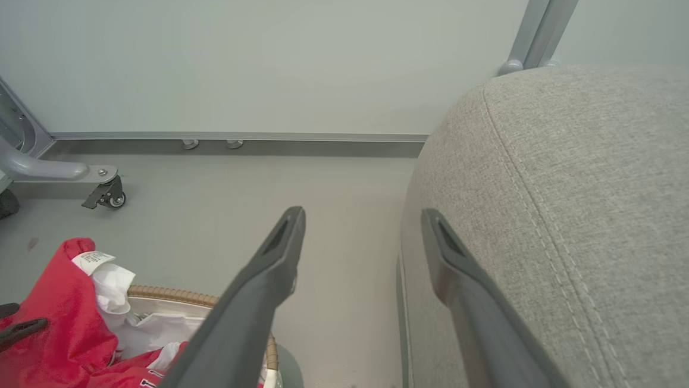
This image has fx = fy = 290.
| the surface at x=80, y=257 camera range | 30.1 cm. |
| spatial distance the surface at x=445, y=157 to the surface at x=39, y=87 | 77.1 cm. |
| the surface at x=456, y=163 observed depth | 22.6 cm. |
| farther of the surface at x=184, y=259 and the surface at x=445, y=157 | The surface at x=184, y=259. |
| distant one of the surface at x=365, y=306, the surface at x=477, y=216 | The surface at x=365, y=306. |
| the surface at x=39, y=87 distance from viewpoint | 55.1 cm. |
